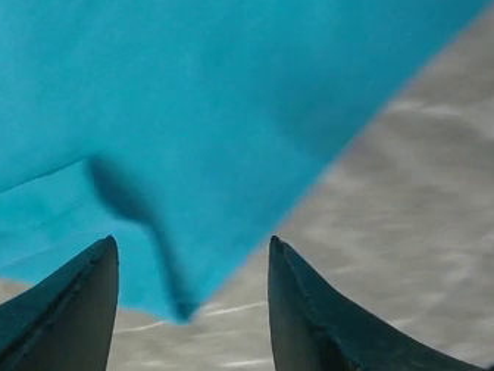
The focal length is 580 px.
Prompt: Align with the teal cloth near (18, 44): left or right?
Response: Left.

Prompt: would 3.3 cm of forward travel leave the gripper short of the teal cloth
True or false?
Response: True.

